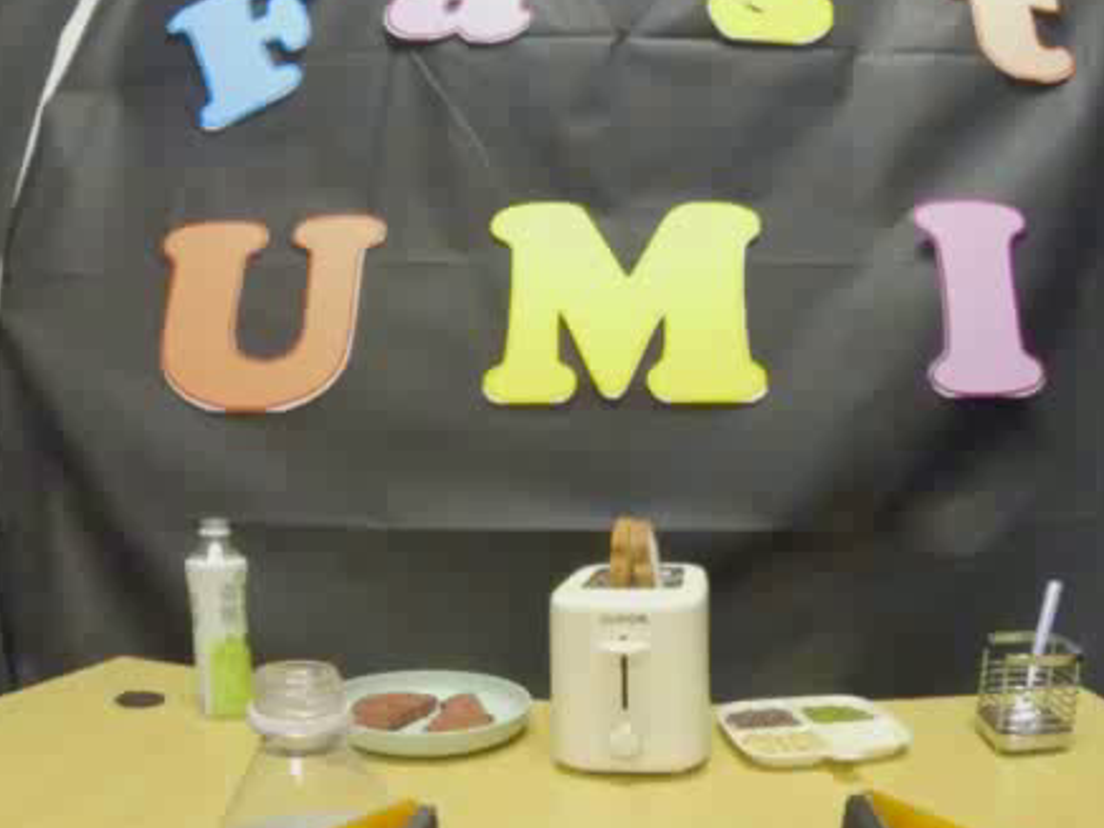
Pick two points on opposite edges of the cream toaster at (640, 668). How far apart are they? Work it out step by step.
Physical span ≈ 12.2 cm
Edge pixels: (553, 668), (710, 668)
Span in pixels = 710 − 553 = 157 px
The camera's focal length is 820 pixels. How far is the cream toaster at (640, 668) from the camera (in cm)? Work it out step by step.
Distance from the camera = focal length × physical span ÷ span in pixels = 820 × 12.2 ÷ 157 = 63.7 cm
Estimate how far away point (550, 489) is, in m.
0.949
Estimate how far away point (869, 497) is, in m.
0.948
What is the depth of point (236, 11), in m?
0.968
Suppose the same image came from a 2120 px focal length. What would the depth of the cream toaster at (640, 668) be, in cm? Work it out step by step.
Distance from the camera = focal length × physical span ÷ span in pixels = 2120 × 12.2 ÷ 157 = 164.7 cm
